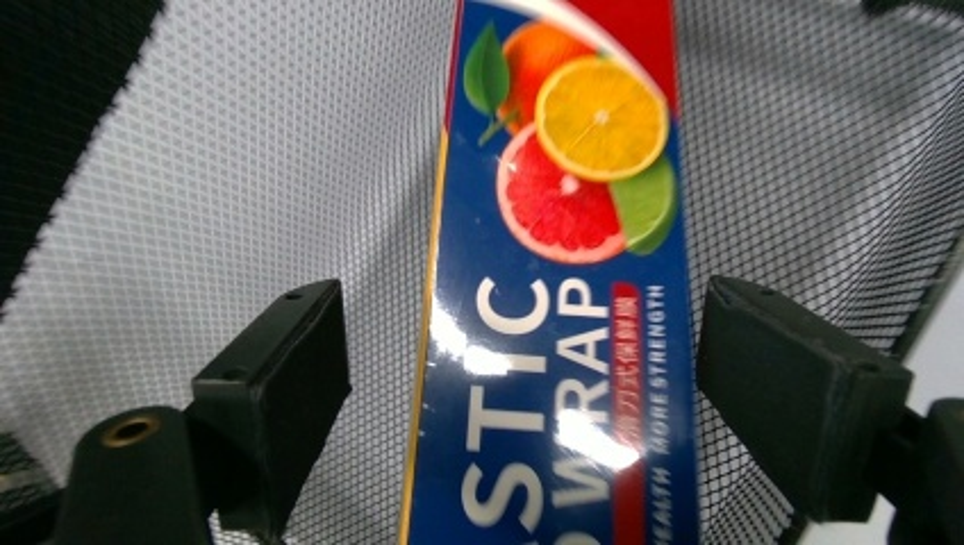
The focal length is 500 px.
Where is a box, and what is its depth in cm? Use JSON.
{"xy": [553, 450], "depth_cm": 8.9}
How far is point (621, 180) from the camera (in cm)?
10.2
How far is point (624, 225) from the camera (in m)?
0.099
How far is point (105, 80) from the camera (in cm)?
26.6
